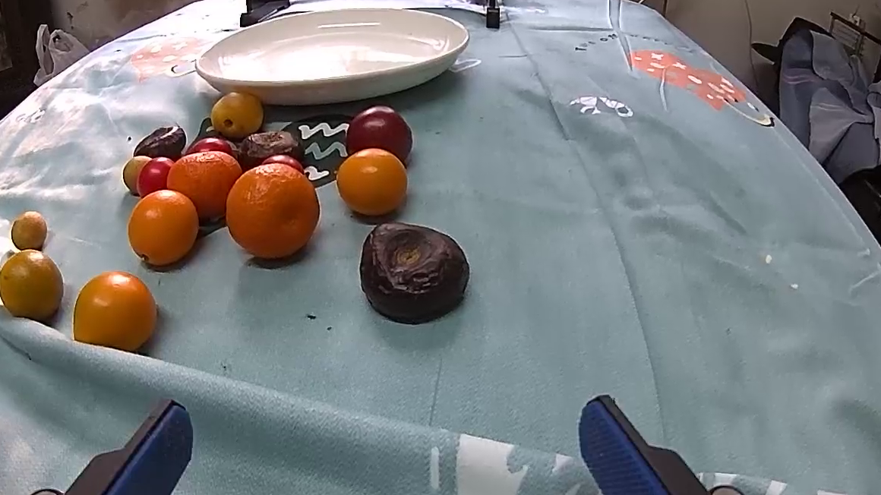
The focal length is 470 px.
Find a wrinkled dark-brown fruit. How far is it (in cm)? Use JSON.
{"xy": [412, 269], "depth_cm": 18.9}
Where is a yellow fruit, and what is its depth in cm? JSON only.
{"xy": [28, 279], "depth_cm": 18.6}
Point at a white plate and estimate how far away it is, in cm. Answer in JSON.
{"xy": [327, 56], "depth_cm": 43.2}
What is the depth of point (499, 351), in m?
0.178
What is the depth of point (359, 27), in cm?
47.7
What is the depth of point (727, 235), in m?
0.215
